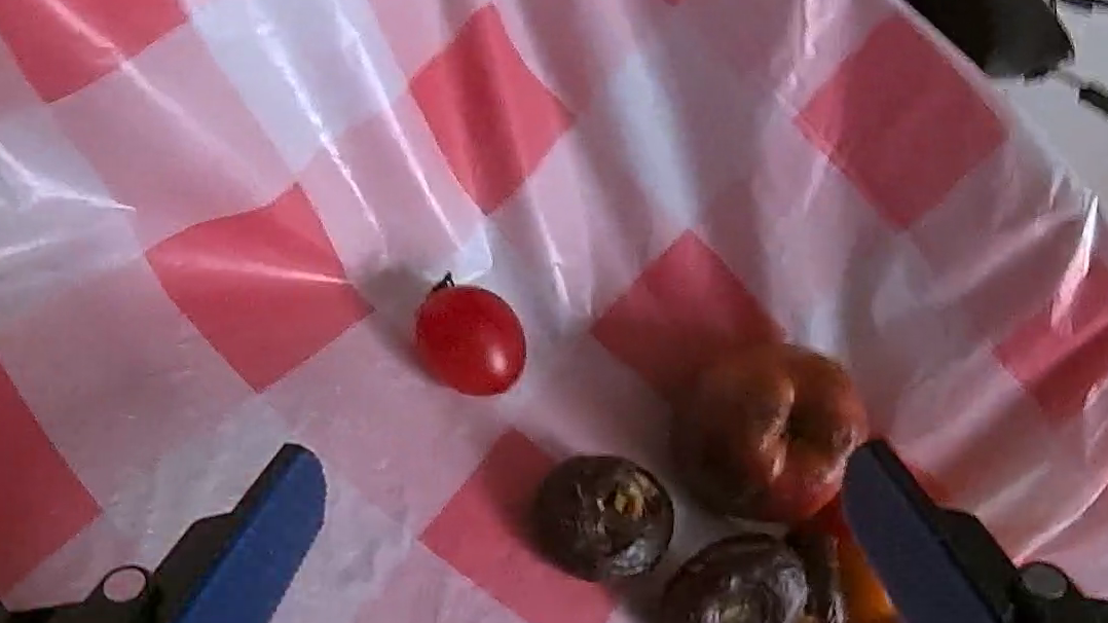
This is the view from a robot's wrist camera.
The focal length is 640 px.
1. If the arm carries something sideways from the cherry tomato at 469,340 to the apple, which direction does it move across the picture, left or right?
Right
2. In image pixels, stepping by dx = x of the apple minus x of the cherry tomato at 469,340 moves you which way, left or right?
Right
